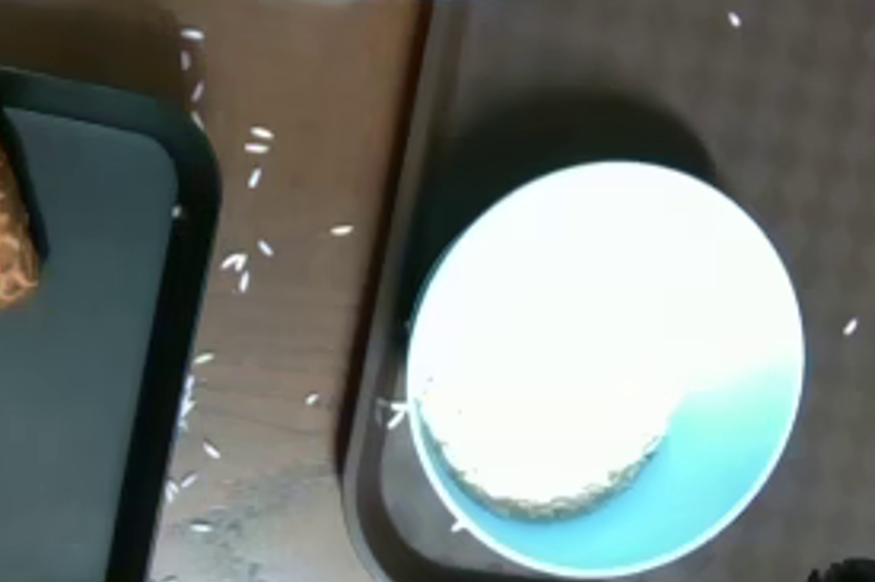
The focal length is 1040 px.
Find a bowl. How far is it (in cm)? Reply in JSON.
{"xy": [615, 271], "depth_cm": 32.1}
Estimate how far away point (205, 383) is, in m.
0.32
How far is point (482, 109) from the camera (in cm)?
32.6
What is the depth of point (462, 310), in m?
0.31
